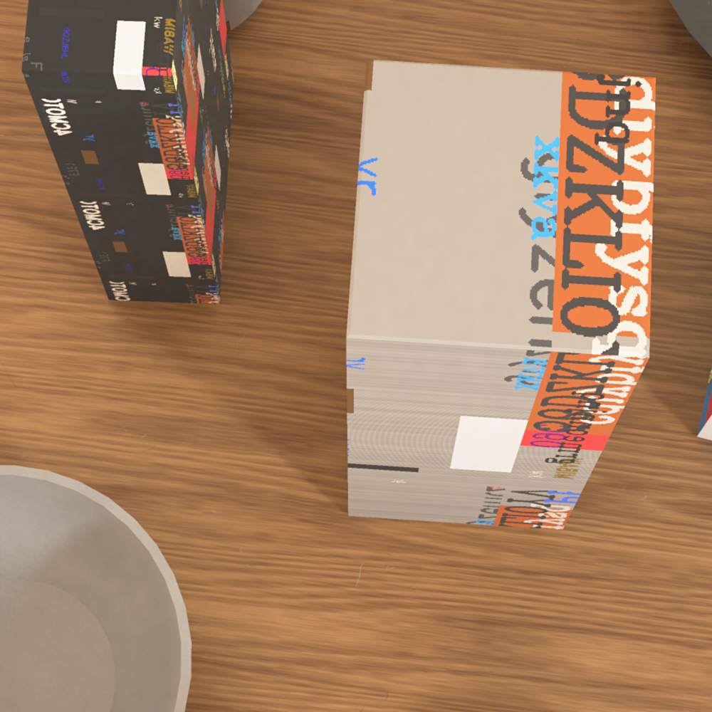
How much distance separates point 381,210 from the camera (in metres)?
0.446

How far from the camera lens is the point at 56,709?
0.597 metres

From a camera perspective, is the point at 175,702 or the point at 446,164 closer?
the point at 446,164

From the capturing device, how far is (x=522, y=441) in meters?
0.515

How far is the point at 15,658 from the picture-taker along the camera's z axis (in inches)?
23.70

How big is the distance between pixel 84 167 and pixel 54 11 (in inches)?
2.53

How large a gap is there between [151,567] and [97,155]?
13.3 cm

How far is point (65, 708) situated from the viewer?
597 mm

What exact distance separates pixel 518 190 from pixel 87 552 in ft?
0.721

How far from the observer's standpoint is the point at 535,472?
546 mm

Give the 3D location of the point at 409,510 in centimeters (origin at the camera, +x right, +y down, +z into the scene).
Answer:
(1.7, 4.9, 60.5)

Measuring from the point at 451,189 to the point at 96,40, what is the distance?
3.92 inches

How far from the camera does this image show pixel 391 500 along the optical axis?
593 millimetres

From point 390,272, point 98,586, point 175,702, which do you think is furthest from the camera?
point 98,586

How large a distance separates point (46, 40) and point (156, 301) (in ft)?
0.582

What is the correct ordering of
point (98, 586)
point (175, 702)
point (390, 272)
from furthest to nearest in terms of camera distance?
point (98, 586) > point (175, 702) > point (390, 272)

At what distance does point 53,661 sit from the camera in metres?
0.602

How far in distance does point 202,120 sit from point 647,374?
0.179m

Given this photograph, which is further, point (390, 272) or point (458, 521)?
point (458, 521)

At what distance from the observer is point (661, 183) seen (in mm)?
655

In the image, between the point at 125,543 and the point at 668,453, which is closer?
the point at 125,543

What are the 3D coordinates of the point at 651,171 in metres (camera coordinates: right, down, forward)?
(0.070, -0.044, 0.449)

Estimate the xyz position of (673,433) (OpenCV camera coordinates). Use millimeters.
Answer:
(105, 26, 628)
